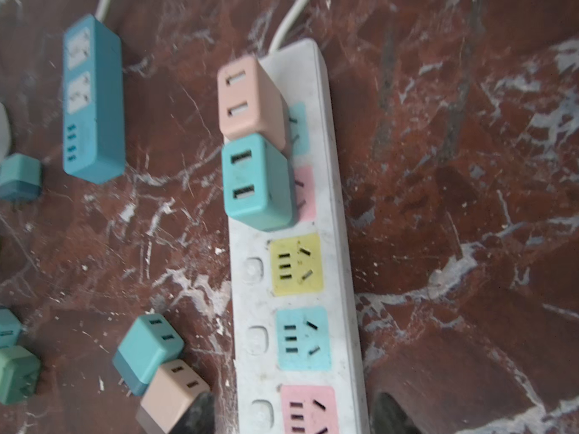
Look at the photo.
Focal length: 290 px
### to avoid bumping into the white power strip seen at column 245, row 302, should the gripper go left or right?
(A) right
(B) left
(A) right

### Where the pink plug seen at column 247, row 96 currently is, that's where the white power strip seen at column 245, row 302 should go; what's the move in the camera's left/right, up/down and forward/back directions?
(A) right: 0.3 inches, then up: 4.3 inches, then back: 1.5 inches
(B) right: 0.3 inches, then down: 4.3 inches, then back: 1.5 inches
(A) right: 0.3 inches, then up: 4.3 inches, then back: 1.5 inches

